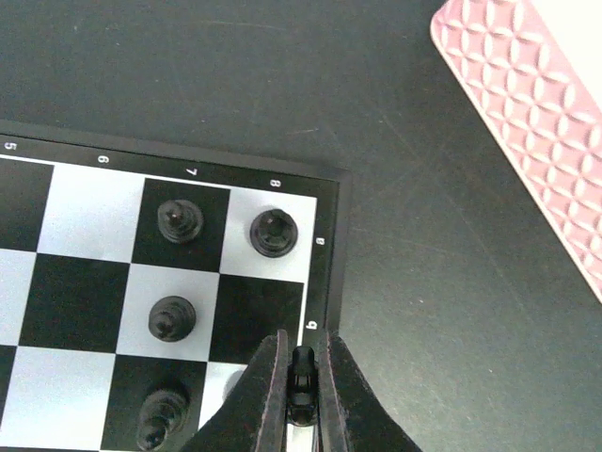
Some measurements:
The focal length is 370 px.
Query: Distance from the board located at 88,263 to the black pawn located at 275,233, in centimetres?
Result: Around 6.6 centimetres
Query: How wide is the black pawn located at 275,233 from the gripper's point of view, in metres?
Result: Around 0.017 metres
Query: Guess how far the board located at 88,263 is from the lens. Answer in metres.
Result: Around 0.128 metres
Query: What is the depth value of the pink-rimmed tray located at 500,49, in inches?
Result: Around 5.8 inches
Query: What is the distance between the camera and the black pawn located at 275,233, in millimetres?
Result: Around 131 millimetres
